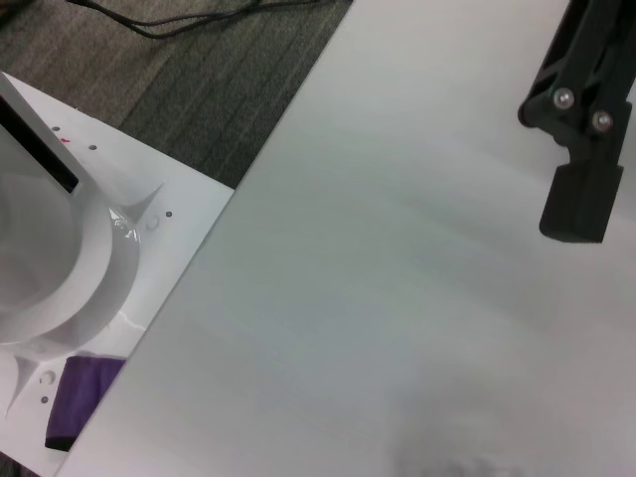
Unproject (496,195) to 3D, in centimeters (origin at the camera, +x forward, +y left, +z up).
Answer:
(22.8, -6.5, 1.7)

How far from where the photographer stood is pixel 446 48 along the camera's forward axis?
0.248 metres

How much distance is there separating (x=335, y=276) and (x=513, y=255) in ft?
0.215

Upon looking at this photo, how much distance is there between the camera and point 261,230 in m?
0.223

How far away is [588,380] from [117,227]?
0.524 meters

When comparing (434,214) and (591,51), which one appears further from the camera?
(434,214)

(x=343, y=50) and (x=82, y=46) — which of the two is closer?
(x=343, y=50)

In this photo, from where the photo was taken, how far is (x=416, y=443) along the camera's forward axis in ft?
0.658

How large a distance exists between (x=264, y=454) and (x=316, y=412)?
21mm

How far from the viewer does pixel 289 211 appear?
226 millimetres

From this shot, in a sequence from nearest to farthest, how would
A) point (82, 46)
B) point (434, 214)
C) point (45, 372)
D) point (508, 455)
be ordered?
point (508, 455), point (434, 214), point (45, 372), point (82, 46)

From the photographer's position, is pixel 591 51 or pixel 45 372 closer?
pixel 591 51

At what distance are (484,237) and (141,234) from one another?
0.537m

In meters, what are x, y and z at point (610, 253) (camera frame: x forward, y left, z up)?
(0.221, -0.104, -0.005)

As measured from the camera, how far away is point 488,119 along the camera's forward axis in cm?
23.8

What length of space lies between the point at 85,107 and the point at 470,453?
1.171 metres

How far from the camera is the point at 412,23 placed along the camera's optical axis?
252 millimetres

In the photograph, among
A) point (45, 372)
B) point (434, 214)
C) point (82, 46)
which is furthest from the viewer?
point (82, 46)

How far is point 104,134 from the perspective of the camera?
28.46 inches

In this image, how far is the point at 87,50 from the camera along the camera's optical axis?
4.039 feet

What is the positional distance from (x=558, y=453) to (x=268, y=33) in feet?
3.840

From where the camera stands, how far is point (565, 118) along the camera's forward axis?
12.3cm

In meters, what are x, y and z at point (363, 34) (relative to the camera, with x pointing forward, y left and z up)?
(0.250, -0.016, 0.085)
